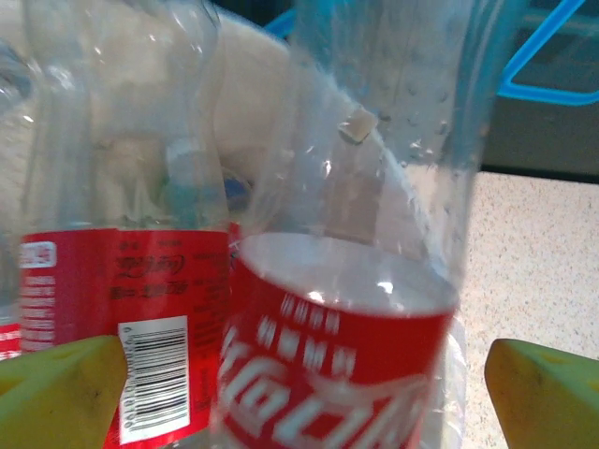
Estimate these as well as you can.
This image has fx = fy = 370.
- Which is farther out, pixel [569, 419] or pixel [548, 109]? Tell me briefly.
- Pixel [548, 109].
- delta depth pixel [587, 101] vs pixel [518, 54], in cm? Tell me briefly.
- Around 5 cm deeper.
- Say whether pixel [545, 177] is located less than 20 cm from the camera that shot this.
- No
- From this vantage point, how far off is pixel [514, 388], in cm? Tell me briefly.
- 8 cm or so.
